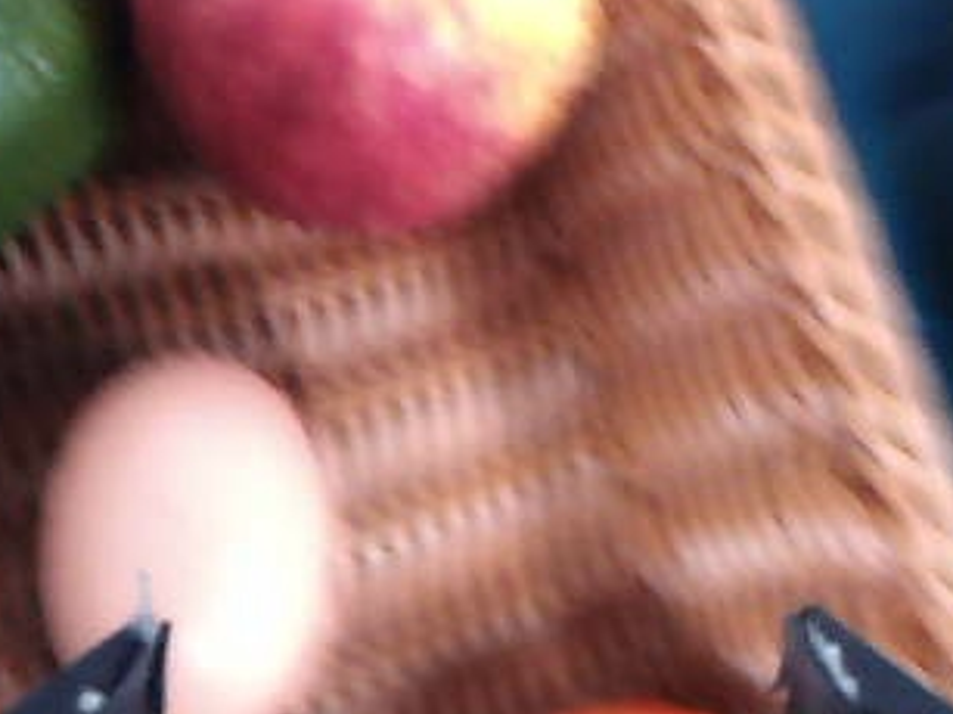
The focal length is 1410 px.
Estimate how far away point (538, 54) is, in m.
0.204
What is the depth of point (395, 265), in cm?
25.7
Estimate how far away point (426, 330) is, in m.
0.256
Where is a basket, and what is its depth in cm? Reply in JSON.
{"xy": [625, 420], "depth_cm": 25.1}
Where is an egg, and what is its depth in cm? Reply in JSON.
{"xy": [184, 498], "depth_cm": 20.6}
